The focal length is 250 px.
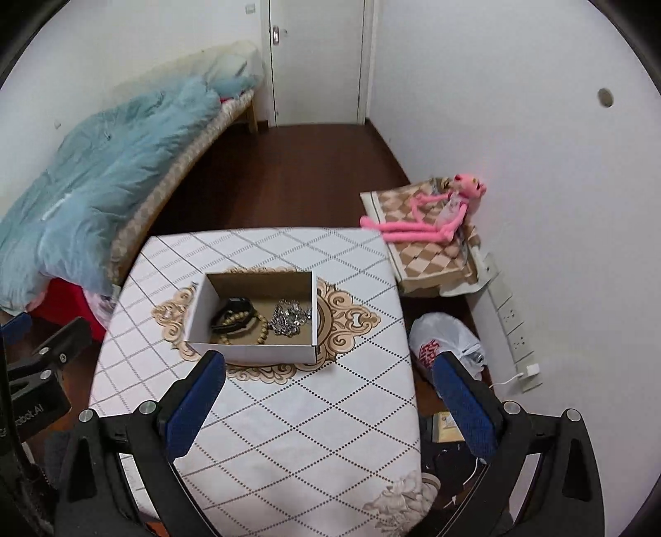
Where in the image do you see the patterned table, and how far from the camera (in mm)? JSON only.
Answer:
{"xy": [298, 421], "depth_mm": 307}

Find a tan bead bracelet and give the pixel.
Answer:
(258, 331)

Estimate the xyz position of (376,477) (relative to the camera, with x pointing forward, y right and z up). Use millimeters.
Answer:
(258, 62, -260)

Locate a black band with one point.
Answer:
(238, 308)

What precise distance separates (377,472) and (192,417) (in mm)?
300

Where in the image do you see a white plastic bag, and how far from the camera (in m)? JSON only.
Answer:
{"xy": [446, 343], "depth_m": 0.668}

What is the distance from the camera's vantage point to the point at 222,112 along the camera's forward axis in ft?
3.816

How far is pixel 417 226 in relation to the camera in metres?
0.852

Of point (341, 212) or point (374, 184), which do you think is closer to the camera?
point (341, 212)

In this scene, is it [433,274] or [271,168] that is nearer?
[433,274]

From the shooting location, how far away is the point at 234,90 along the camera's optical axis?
134.9cm

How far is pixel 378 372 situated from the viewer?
35.3 centimetres

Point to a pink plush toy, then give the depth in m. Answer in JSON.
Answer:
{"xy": [430, 215], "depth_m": 0.912}

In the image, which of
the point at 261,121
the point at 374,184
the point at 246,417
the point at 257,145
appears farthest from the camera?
the point at 261,121

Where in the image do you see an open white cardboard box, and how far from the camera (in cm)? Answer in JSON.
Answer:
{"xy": [198, 310], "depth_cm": 34.0}

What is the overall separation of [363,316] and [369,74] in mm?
2337

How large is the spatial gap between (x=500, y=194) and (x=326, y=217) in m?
0.832

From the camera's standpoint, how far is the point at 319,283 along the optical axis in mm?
448

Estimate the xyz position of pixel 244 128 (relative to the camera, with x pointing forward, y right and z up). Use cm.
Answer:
(205.5, -81.6, 148.1)

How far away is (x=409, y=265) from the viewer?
0.781m

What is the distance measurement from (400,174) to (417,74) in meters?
0.665

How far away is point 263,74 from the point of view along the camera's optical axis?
1.588m

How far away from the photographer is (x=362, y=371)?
0.353m
